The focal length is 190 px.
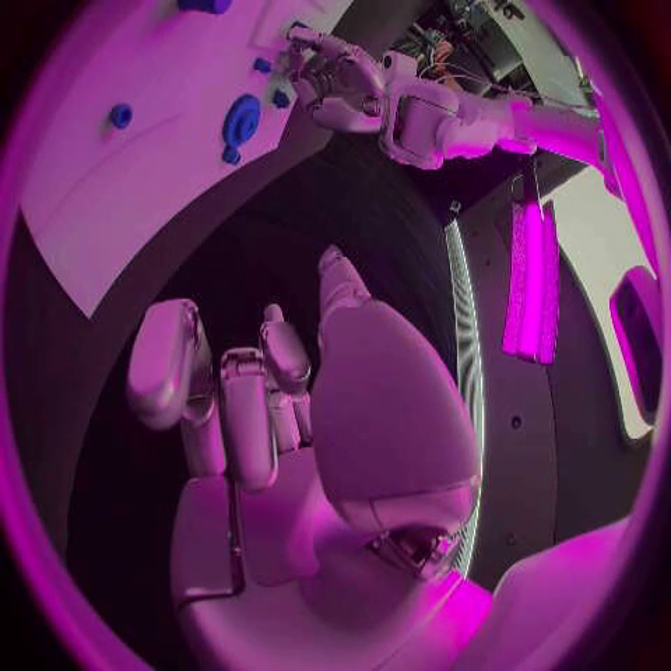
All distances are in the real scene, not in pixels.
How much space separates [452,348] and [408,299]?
0.554 m

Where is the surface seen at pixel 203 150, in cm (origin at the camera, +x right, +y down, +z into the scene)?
(-14.3, -16.8, 14.6)

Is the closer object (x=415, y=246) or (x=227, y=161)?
(x=227, y=161)

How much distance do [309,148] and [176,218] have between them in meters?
0.458

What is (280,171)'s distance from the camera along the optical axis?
0.402 metres

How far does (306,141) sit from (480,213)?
2404 millimetres

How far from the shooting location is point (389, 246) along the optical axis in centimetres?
125.7

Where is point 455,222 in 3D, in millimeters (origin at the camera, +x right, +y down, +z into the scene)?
(1714, -1233, 2084)

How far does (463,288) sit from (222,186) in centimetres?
200.1

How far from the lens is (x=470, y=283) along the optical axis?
5.000ft

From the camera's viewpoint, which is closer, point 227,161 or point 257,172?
point 227,161

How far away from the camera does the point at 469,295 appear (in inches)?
58.07

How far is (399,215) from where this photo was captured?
4.984ft

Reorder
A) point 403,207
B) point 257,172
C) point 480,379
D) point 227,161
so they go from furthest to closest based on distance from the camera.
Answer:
point 403,207, point 480,379, point 257,172, point 227,161

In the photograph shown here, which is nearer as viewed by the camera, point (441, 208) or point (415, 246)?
point (415, 246)

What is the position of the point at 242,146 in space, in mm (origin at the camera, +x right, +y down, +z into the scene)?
(-128, -223, 207)

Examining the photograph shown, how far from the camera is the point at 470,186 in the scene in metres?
1.735

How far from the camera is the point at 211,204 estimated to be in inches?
9.47

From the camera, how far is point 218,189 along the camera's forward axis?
23.4cm

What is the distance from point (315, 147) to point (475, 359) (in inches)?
59.20

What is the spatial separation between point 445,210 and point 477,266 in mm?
1060

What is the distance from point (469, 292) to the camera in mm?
1486

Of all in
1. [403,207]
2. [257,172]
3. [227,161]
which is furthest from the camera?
[403,207]
